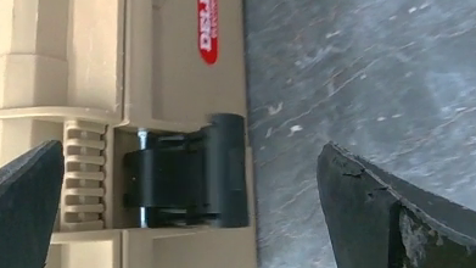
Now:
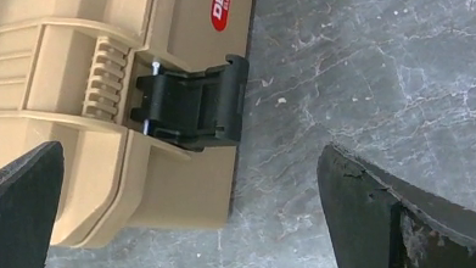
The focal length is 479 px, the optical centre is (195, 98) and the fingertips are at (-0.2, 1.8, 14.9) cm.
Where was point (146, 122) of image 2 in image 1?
[142, 210]
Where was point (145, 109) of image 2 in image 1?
[137, 194]
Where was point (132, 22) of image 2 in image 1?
[103, 94]
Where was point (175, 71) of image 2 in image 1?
[168, 134]
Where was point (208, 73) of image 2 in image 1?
[202, 134]
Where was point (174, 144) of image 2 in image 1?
[181, 226]
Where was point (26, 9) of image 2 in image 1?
out of view
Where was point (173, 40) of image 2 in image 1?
[158, 99]
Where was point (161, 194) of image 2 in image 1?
out of view
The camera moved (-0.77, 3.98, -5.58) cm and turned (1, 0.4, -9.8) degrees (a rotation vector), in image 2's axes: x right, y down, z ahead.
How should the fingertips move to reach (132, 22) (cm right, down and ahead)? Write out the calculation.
Match in image 1: (103, 94)
Lens distortion: small
Corrected for the turn = (103, 94) rotated by (-1, -0.4, 9.8) degrees = (101, 86)
Shift in y = 86 − 22 = 64 px
Pixels from centre = 86 − 98 = -12 px
Depth = (focal length × move down − pixels from centre × move ahead) ÷ shift = (479 × 3.98 − (-12) × (-5.58)) ÷ 64 = (1906.42 − 66.96) ÷ 64 = 1839.46 ÷ 64 = 28.7 cm
Right of the camera = (x − centre x) × depth ÷ focal length = (132 − 195) × 28.7 ÷ 479 = -3.8 cm
Down from the camera = (y − centre y) × depth ÷ focal length = (22 − 98) × 28.7 ÷ 479 = -4.6 cm
Offset = (right, down, depth) − fingertips = (-3.8, -4.6, 28.7) − (-0.2, 1.8, 14.9) = (-3.6, -6.4, 13.8) cm
Between the fingers? no
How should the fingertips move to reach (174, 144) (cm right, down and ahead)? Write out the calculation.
Match in image 1: (181, 226)
Lens distortion: small
Corrected for the turn = (181, 226) rotated by (-1, -0.4, 9.8) degrees = (155, 230)
Shift in y = 230 − 144 = 86 px
Pixels from centre = 230 − 98 = 132 px
Depth = (focal length × move down − pixels from centre × move ahead) ÷ shift = (479 × 3.98 − 132 × (-5.58)) ÷ 86 = (1906.42 − (-736.56)) ÷ 86 = 2642.98 ÷ 86 = 30.7 cm
Right of the camera = (x − centre x) × depth ÷ focal length = (174 − 195) × 30.7 ÷ 479 = -1.3 cm
Down from the camera = (y − centre y) × depth ÷ focal length = (144 − 98) × 30.7 ÷ 479 = 2.9 cm
Offset = (right, down, depth) − fingertips = (-1.3, 2.9, 30.7) − (-0.2, 1.8, 14.9) = (-1.1, 1.1, 15.8) cm
Between the fingers? no
